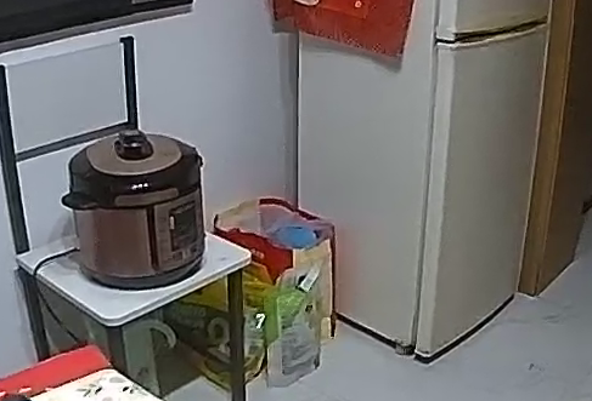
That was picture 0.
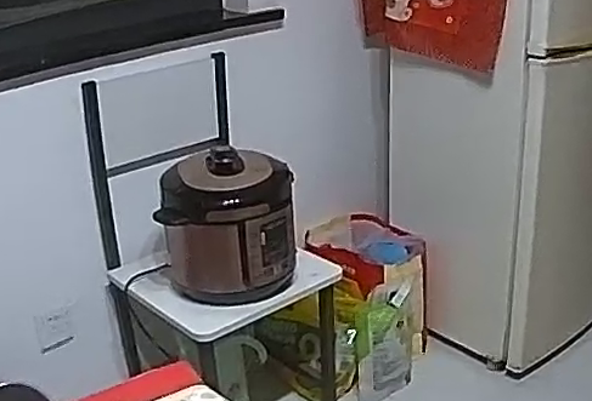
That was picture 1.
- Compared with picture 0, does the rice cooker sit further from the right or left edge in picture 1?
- left
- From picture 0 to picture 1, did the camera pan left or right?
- left
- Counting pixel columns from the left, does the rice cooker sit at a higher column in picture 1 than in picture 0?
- yes
